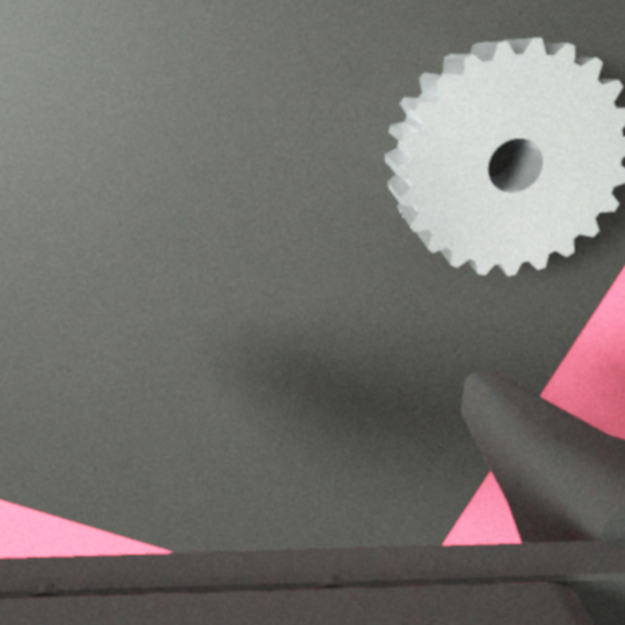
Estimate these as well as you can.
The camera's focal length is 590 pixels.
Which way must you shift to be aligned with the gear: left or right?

From what I can see, right.

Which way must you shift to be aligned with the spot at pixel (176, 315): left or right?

From what I can see, left.

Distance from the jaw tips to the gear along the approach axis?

Roughly 3.6 centimeters.

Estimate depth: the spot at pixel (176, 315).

That's 18.3 centimeters.

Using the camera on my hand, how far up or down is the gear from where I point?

4.3 centimeters up in the wrist view.

